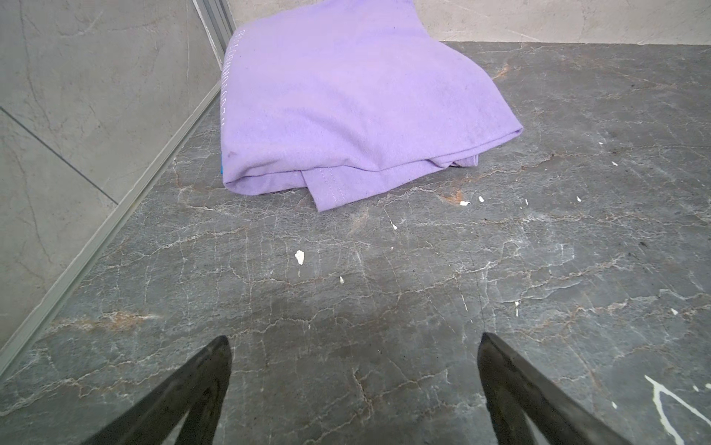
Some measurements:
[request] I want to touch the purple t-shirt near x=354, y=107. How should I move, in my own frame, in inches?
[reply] The fingertips need to go 0.0 in left, 2.7 in up and 5.9 in forward.
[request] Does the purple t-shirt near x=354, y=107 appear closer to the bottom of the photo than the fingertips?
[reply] No.
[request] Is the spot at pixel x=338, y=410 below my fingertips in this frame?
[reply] Yes.
